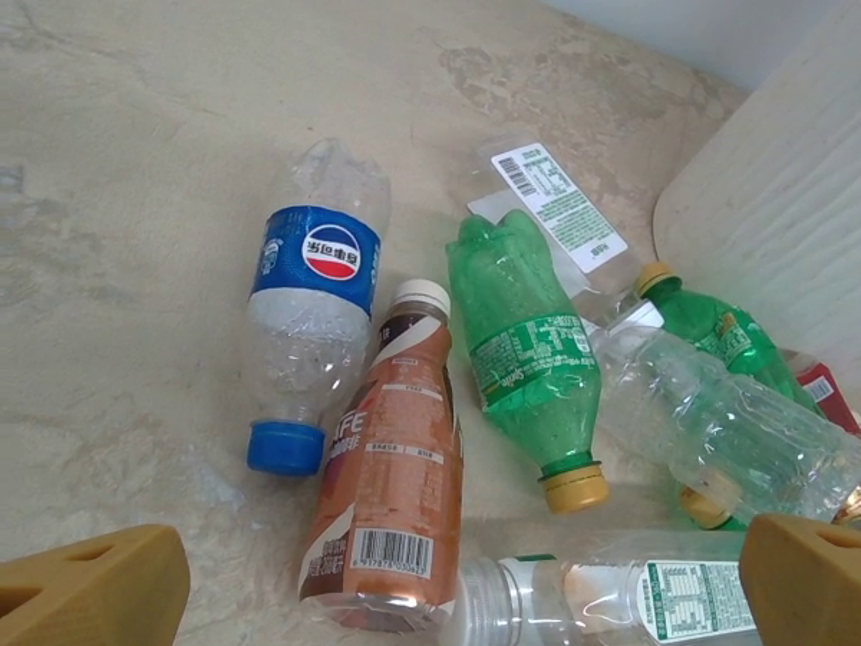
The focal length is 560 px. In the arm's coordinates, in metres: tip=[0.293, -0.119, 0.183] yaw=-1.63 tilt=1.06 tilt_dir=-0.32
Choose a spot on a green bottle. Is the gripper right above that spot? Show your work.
Green bottle: pixel (534, 365)
Going straight down, the gripper lands at: (305, 613)
Gap right in the image ≈ 0.089 m
Gap up in the image ≈ 0.109 m
Image right, in the arm's axes = (cos(yaw), sin(yaw)) = (cos(-1.63), sin(-1.63)) = (-0.059, -0.998)
Image up, in the arm's axes = (-sin(yaw), cos(yaw)) = (0.998, -0.059)
Move = gap right × image right + gap up × image up = 0.089 × (-0.059, -0.998) + 0.109 × (0.998, -0.059) = (0.104, -0.095) m
Goal = tip + move = (0.293, -0.119) + (0.104, -0.095) = (0.397, -0.214) m
Length of the move = √(0.104² + (-0.095)²) = 0.141 m
Lined up (within 0.02 m)? 0.141 ≥ 0.02, so no
